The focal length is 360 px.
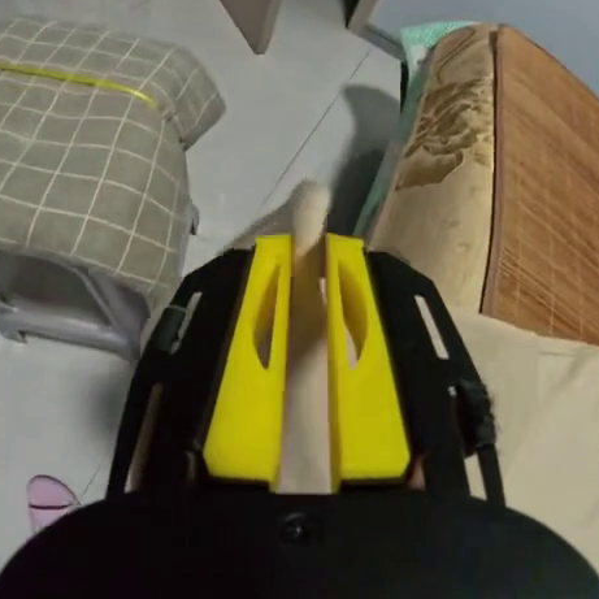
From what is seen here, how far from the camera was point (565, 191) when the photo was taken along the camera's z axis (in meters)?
0.544

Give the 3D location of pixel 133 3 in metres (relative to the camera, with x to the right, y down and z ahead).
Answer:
(-0.744, -1.254, 1.147)

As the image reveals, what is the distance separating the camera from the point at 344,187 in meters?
1.205

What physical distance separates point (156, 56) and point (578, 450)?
768 millimetres

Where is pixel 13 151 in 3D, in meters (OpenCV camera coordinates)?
(-0.302, -0.143, 0.291)

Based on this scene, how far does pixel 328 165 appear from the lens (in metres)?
1.210

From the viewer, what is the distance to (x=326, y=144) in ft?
4.051

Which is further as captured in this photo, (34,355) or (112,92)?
(34,355)

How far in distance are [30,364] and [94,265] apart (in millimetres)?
610

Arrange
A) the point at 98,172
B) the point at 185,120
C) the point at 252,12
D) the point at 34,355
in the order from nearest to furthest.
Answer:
the point at 98,172, the point at 185,120, the point at 34,355, the point at 252,12

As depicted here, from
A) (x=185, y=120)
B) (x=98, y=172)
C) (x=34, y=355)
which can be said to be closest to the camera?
(x=98, y=172)

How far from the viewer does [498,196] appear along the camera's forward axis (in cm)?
46.0

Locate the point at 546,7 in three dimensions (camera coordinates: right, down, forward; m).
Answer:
(1.038, -1.163, 0.971)

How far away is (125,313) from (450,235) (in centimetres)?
48.2

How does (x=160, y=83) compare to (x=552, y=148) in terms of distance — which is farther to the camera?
(x=552, y=148)

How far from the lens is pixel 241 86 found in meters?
1.187

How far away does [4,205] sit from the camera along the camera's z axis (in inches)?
10.91

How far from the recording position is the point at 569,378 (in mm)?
385

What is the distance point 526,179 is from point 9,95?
74.7 cm

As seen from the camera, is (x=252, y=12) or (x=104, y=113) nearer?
(x=104, y=113)

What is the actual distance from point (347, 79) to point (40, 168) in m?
1.440

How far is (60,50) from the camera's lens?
34.9 centimetres

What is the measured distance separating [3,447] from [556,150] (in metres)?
1.360
